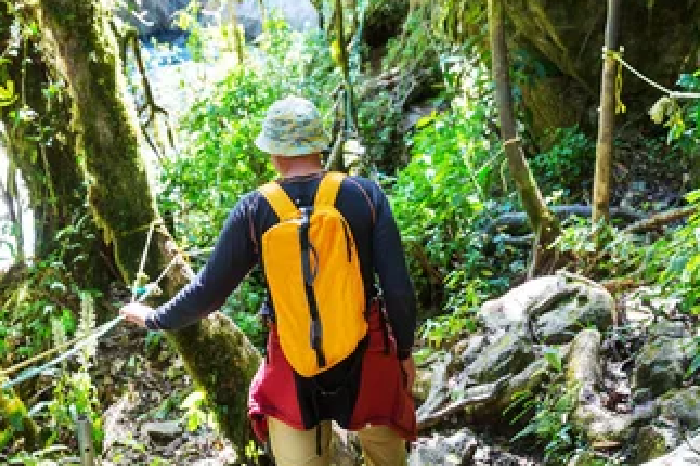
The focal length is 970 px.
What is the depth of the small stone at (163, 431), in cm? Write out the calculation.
Endpoints: (142, 432), (184, 430)
Real size ≈ 31.2 cm
Size in the image = √((184 - 142)² + (432 - 430)²) = 42 px
Depth = focal length × real size / size in the image = 970 × 31.2 / 42 = 720.6 cm
